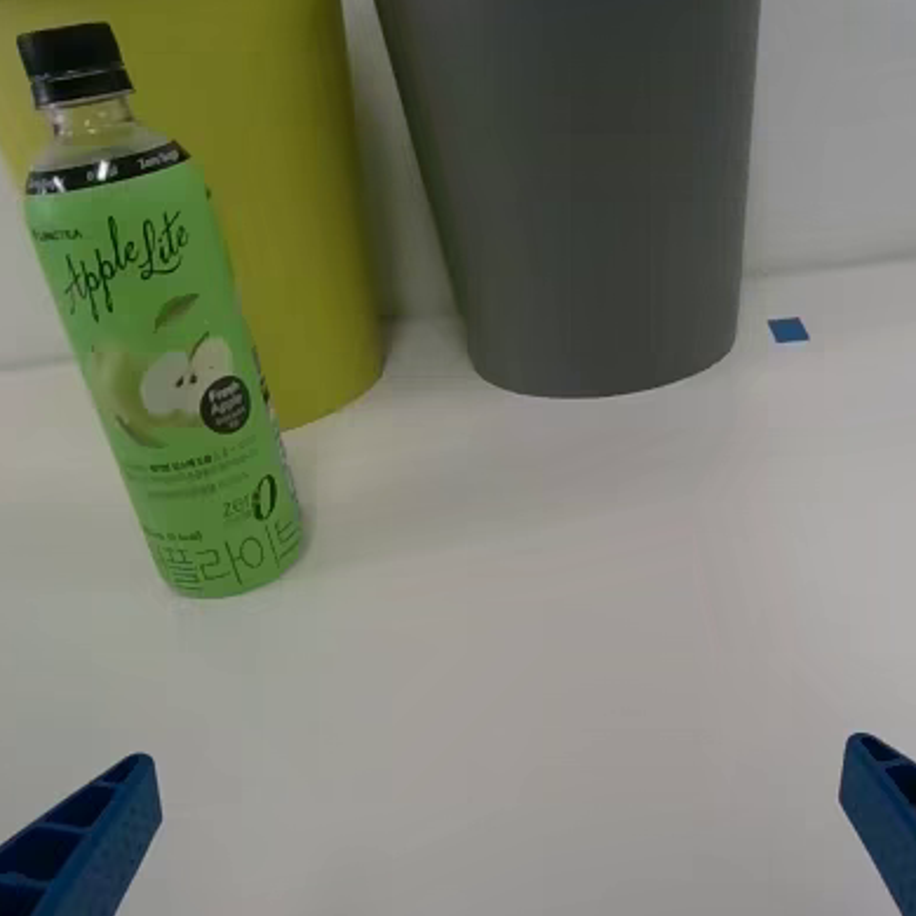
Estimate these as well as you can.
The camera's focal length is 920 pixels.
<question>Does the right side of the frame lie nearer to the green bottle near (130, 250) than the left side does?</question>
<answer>no</answer>
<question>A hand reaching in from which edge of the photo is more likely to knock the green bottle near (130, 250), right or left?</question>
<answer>left</answer>
